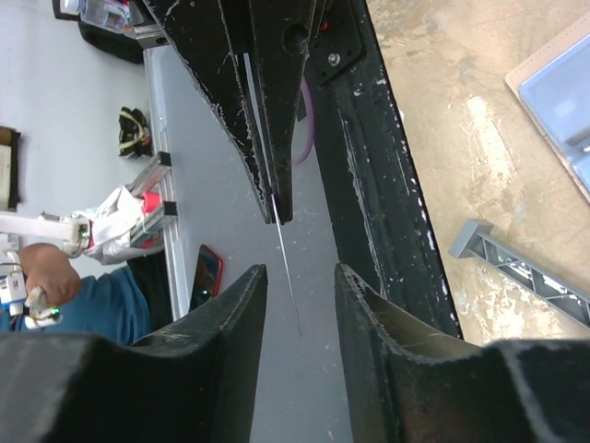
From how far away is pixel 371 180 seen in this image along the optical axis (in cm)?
37.5

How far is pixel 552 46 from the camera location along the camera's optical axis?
254mm

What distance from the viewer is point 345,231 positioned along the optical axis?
0.396 metres

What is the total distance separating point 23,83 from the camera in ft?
6.961

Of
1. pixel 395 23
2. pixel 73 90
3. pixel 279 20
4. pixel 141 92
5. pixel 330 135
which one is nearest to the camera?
pixel 279 20

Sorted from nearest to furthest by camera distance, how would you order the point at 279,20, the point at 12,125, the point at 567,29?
the point at 279,20, the point at 567,29, the point at 12,125

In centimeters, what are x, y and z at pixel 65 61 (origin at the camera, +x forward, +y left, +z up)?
(231.1, 152.6, 106.9)

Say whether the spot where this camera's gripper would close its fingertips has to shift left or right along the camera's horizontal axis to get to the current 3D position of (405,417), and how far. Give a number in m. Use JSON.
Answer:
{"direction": "right", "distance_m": 0.018}

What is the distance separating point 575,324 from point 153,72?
2.906 feet

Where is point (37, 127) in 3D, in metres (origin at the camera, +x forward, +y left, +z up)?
(2.109, 1.560, 0.584)

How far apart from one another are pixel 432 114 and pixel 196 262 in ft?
1.576

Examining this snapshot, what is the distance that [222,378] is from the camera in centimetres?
7.4

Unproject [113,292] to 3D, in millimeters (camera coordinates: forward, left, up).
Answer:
(1003, 525, -181)

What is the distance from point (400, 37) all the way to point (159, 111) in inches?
23.78

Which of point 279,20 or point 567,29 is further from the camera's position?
point 567,29

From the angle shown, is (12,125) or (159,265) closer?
(159,265)

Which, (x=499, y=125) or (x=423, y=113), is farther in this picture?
(x=423, y=113)

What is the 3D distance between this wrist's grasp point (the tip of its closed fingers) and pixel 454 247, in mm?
178

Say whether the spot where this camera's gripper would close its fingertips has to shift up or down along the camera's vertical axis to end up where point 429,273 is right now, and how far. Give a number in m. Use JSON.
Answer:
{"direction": "down", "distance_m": 0.024}

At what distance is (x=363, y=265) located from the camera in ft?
1.239

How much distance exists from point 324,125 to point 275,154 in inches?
11.86

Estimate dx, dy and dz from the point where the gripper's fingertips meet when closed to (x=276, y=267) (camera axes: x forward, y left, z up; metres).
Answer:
(0.335, 0.033, -0.035)

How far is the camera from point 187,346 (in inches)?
2.56

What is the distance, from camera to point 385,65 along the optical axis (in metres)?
0.366

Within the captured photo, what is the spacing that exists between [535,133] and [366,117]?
0.530 ft

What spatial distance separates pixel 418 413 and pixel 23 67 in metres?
2.860

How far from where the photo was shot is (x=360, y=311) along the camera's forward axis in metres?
0.092
